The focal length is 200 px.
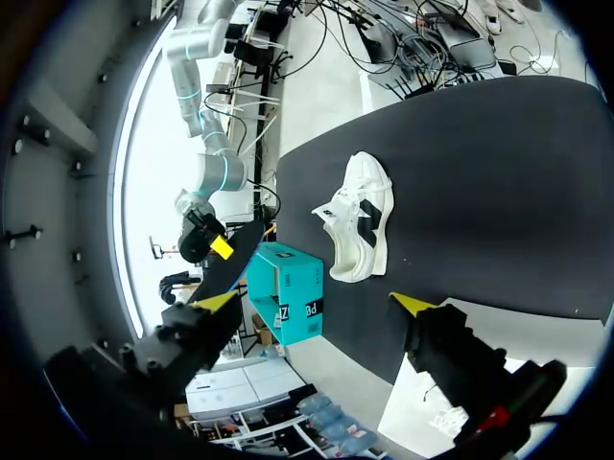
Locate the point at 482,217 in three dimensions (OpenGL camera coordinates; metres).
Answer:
(0.283, 0.014, -0.247)

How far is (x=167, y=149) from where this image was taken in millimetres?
2473

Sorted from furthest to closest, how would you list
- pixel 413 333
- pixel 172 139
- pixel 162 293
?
1. pixel 172 139
2. pixel 162 293
3. pixel 413 333

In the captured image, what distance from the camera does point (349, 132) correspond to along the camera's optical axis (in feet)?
1.67

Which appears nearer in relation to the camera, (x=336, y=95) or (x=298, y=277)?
(x=298, y=277)

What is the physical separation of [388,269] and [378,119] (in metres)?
0.36

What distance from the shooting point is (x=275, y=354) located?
2.81 metres

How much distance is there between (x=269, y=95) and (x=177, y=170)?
2081 mm

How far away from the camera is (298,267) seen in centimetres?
58.8

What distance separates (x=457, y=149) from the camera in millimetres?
273

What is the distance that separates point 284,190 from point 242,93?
2639 mm

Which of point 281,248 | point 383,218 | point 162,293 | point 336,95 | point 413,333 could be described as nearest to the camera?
point 413,333

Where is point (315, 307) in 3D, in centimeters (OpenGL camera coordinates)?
(1.1, -27.1, -63.2)

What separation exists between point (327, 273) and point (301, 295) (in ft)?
0.35

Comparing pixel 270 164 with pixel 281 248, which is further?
pixel 270 164

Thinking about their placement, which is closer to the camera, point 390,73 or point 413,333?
point 413,333

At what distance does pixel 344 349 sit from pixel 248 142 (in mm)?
3497

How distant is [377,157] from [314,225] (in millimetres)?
327

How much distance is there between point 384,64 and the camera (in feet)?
2.58

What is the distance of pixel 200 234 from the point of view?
360 mm

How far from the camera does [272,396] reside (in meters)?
2.08

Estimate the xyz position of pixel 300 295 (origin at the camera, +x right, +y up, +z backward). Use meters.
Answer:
(-0.034, -0.217, -0.598)

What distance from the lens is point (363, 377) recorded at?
149.3 centimetres
